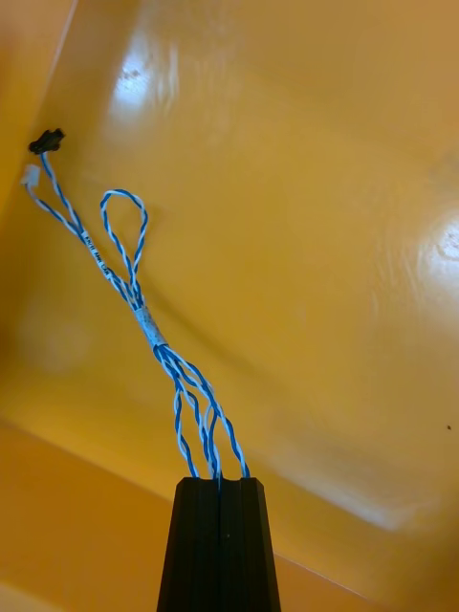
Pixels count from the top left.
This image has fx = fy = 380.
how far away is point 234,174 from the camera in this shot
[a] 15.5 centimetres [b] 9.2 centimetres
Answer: a
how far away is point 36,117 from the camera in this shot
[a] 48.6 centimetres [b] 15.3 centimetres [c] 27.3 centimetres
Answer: b
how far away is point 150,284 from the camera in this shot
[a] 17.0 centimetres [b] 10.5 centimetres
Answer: a
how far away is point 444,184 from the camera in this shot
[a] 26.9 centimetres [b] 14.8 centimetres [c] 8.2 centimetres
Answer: b
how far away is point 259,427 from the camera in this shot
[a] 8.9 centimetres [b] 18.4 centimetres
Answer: b
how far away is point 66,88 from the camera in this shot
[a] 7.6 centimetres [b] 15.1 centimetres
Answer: b
